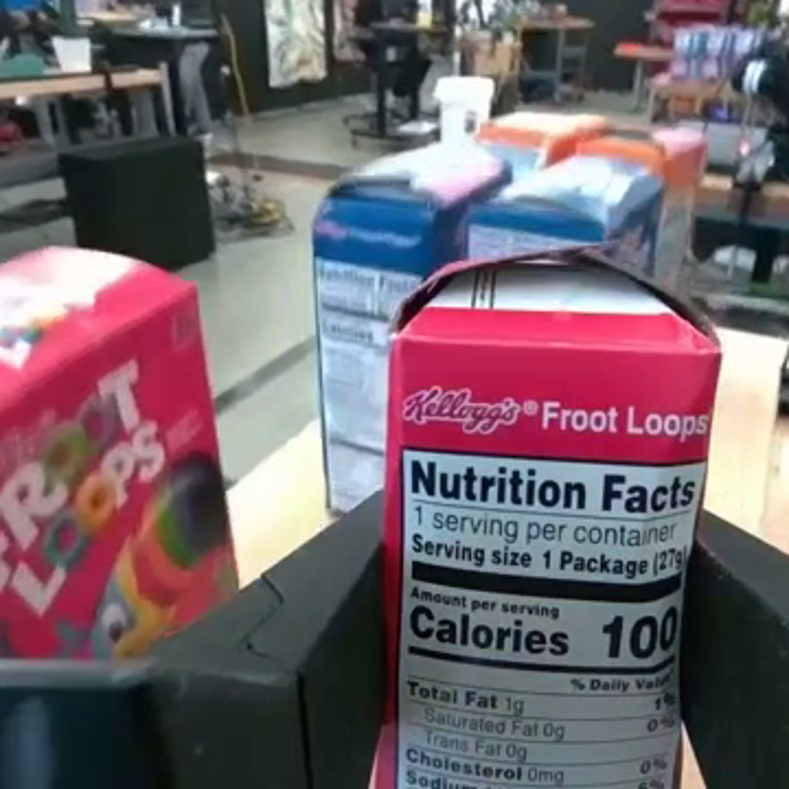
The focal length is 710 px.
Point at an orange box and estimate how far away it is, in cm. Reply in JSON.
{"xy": [529, 139], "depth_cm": 32.3}
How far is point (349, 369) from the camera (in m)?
0.23
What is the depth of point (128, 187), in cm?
306.7
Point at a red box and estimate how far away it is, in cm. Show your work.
Position in the image: (553, 360)
Opposite edges: (387, 516), (695, 526)
Size in pixels = √((695 - 387)² + (526 - 516)²) = 308 px
Actual size ≈ 3.6 cm
Depth = focal length · actual size / size in pixels = 710 · 3.6 / 308 = 8.3 cm
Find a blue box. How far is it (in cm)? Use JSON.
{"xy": [586, 200], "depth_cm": 20.1}
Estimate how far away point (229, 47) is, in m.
4.75
